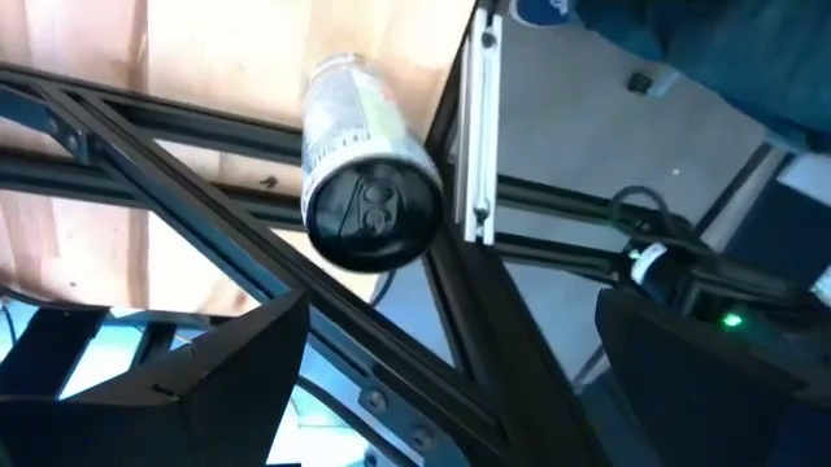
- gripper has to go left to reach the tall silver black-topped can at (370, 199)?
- Yep.
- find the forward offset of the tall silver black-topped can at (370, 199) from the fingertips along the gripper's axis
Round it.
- Around 6 cm forward.
